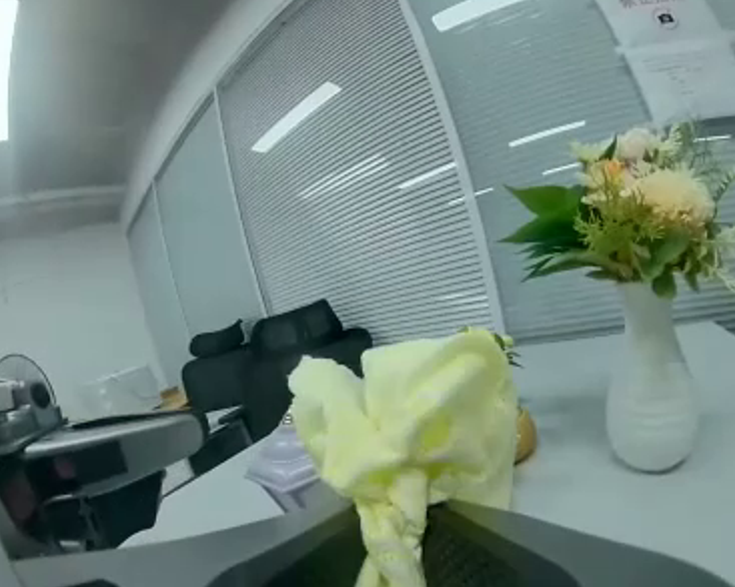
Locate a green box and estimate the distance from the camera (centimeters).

can't see any green box

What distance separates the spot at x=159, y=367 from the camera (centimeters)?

294.2 cm

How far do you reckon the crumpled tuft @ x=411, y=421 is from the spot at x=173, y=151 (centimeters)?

265.5 cm

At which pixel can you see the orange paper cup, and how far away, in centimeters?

not found

